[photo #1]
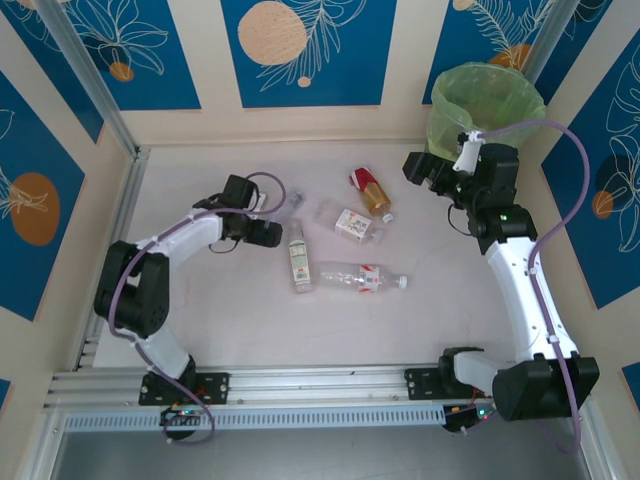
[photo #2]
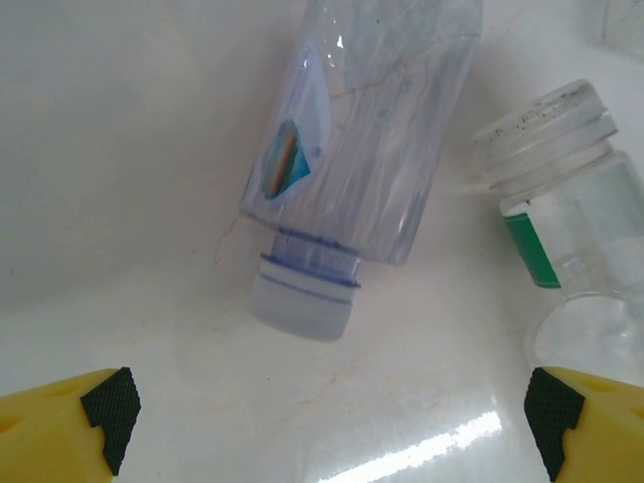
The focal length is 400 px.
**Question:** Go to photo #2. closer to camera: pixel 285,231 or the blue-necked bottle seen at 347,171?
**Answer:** pixel 285,231

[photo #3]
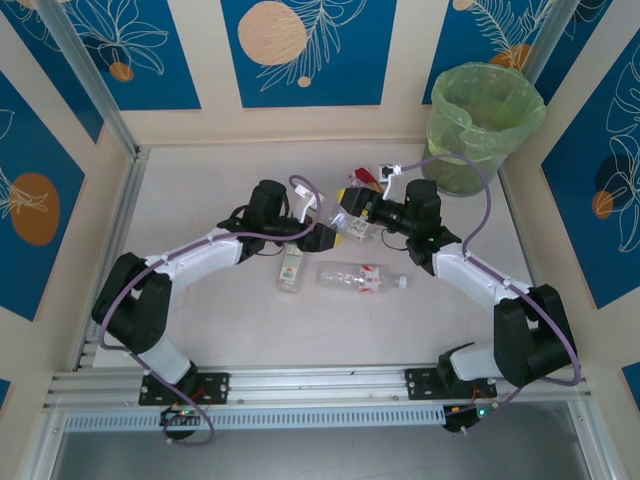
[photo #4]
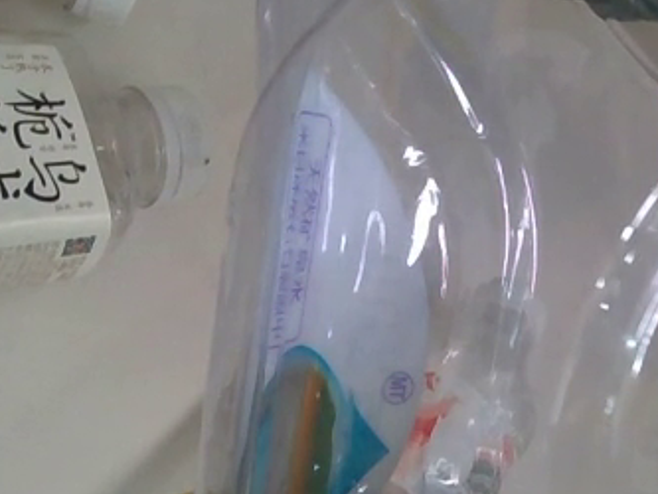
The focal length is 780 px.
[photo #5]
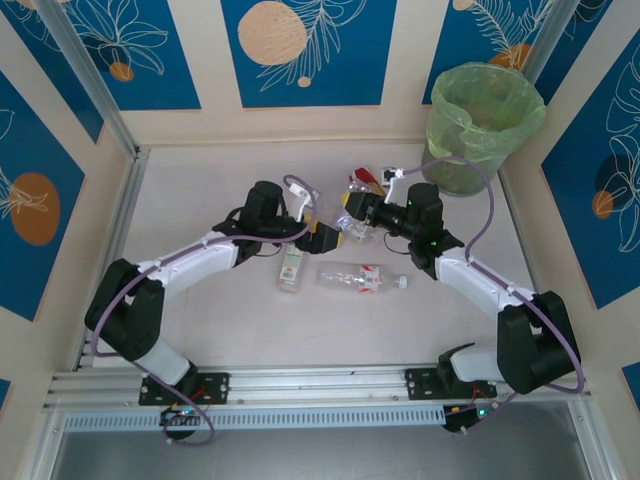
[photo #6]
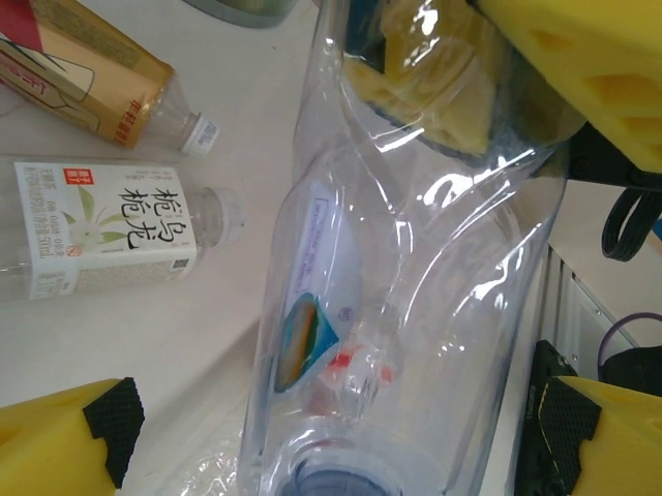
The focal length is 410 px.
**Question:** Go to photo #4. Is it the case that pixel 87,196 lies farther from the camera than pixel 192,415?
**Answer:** nope

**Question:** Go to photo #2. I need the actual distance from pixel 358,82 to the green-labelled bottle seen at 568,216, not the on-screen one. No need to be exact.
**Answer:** 0.09 meters

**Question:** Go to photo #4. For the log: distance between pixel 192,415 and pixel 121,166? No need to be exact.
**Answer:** 0.08 meters

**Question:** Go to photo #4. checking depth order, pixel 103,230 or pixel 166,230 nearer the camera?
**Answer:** pixel 103,230

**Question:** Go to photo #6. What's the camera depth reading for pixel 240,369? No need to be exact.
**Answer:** 0.27 meters

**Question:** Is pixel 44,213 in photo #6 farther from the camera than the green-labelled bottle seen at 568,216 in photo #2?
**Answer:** yep

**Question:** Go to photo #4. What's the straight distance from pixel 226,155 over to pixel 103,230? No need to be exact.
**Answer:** 0.09 meters

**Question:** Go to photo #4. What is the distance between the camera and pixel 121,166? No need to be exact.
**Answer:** 0.24 meters

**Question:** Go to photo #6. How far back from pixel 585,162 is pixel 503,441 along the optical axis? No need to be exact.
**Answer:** 0.26 meters

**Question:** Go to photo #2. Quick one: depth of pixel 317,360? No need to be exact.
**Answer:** 0.15 meters

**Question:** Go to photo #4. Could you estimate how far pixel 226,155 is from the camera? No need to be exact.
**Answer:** 0.32 meters

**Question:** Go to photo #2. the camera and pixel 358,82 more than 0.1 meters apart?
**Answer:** yep

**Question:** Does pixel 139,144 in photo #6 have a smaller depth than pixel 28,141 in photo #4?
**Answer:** nope

